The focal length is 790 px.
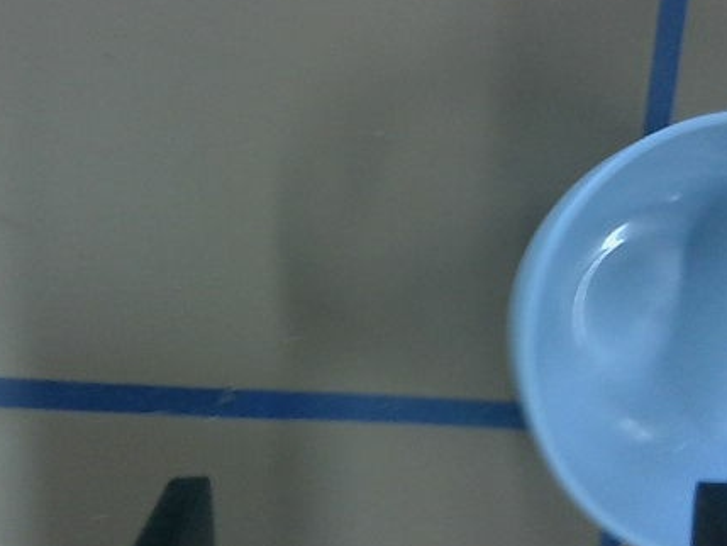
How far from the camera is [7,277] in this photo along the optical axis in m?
0.26

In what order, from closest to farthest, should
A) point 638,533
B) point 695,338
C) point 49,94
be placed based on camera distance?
1. point 638,533
2. point 49,94
3. point 695,338

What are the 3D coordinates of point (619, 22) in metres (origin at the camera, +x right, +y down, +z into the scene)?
(0.090, -0.088, 0.275)

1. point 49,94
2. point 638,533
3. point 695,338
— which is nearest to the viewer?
point 638,533

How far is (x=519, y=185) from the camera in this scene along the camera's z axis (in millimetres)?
280

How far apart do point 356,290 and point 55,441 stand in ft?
0.38

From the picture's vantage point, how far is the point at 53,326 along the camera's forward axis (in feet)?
0.88

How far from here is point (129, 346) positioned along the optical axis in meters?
0.27

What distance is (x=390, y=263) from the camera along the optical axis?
0.912 ft

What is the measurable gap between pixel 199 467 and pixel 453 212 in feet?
0.42

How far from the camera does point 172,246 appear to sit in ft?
0.88

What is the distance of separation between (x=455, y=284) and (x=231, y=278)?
7.9cm

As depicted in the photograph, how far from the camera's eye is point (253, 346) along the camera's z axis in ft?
0.91

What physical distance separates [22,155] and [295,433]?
133mm

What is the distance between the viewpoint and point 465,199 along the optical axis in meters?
0.28

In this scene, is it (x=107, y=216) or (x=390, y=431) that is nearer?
(x=107, y=216)

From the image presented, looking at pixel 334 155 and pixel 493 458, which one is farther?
pixel 493 458

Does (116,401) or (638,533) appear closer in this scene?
(638,533)

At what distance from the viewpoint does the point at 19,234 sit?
261 millimetres

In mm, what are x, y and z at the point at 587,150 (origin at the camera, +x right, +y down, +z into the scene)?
(80, -44, 281)

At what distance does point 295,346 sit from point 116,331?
0.06 metres

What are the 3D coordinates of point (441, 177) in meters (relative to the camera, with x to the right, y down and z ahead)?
(0.027, -0.034, 0.275)

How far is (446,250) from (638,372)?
3.23 inches
